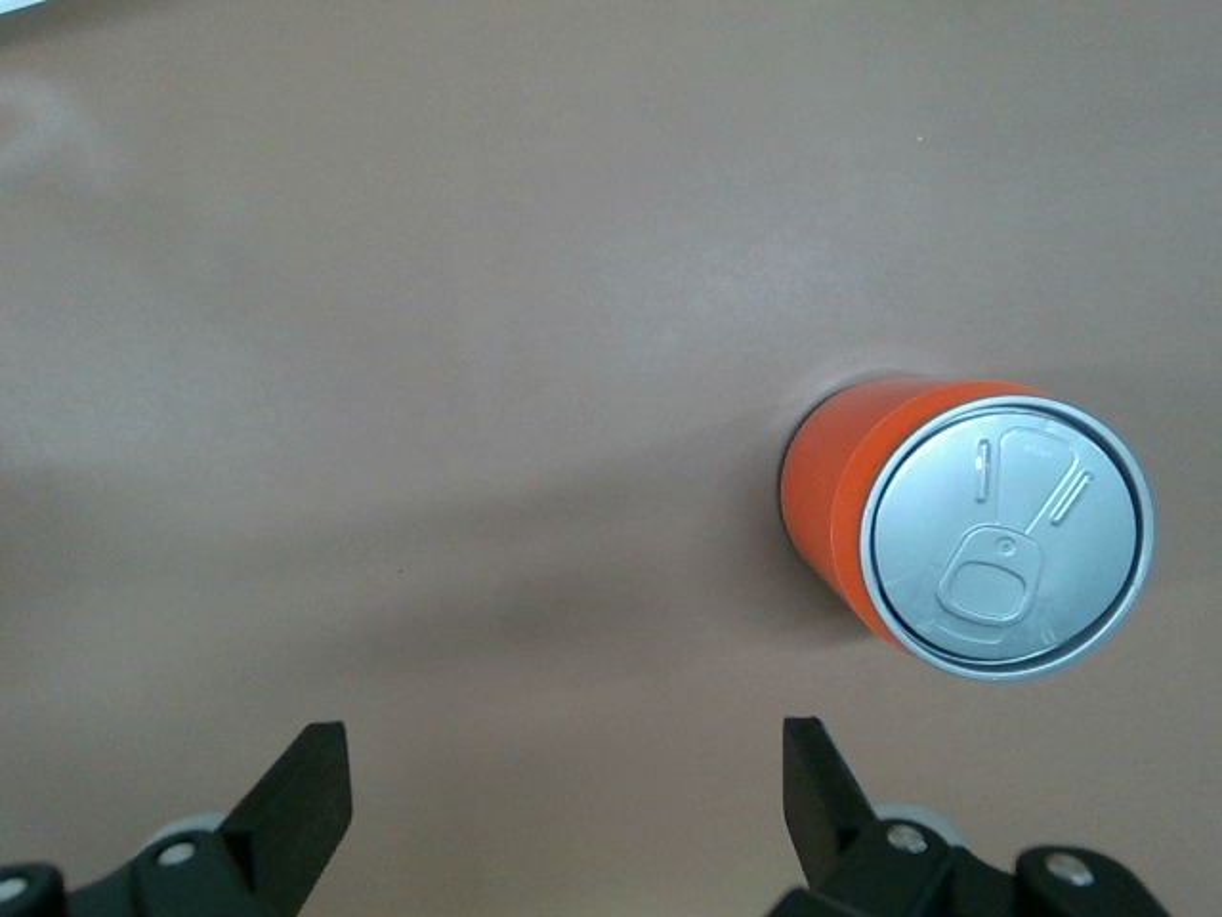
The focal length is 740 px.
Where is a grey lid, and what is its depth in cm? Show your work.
Location: (1007, 526)
Edge pixels: (862, 536), (1152, 536)
Size in the image = 1152 - 862 = 290 px
Physical size ≈ 16.7 cm
Depth = focal length * physical size / size in the image = 740 * 16.7 / 290 = 42.6 cm
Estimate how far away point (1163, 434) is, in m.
0.596
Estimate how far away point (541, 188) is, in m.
0.596
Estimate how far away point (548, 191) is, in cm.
59.6
